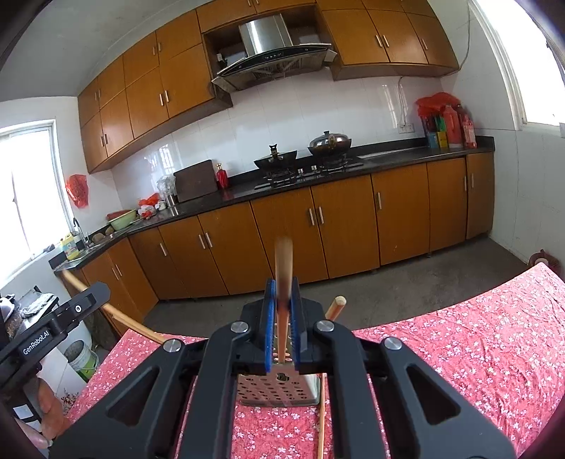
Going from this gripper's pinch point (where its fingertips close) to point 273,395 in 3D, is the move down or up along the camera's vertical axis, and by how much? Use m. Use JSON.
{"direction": "down", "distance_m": 0.200}

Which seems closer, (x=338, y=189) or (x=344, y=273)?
(x=338, y=189)

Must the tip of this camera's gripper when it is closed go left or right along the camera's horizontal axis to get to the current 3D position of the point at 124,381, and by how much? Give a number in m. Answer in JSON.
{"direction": "left", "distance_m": 0.052}

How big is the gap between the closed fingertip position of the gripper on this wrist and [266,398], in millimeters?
246

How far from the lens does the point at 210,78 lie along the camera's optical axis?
123.4 cm

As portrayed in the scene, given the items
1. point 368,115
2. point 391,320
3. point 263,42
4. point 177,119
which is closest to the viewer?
point 391,320

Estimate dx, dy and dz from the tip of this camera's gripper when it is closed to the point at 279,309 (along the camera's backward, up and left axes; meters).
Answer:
(0.020, -0.006, 0.003)

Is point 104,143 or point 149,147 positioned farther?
point 149,147

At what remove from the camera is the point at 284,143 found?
68.19 inches

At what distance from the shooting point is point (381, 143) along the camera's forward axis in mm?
1636

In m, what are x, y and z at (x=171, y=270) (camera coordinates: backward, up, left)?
(-1.606, -0.340, 0.911)

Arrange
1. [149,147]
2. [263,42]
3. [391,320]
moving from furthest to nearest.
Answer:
1. [149,147]
2. [263,42]
3. [391,320]

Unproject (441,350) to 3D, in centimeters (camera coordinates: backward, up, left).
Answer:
(-25.5, -20.7, -27.4)

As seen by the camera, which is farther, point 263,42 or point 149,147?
point 149,147

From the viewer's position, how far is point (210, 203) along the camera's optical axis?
1426mm

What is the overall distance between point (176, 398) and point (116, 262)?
184.4cm

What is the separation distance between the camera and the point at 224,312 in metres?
1.519

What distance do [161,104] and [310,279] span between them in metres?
1.781

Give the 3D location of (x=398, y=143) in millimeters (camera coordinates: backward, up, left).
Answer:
(-1612, 759, -1026)

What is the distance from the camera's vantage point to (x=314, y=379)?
25.5cm

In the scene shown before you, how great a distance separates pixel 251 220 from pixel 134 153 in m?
1.632

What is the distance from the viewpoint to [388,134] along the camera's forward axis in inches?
63.56

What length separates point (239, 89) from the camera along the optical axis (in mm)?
1563

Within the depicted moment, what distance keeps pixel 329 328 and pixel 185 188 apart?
205.5cm

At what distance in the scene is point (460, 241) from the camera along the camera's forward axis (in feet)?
4.296

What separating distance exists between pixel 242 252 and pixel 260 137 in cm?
97.4

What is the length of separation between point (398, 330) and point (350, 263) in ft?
3.790
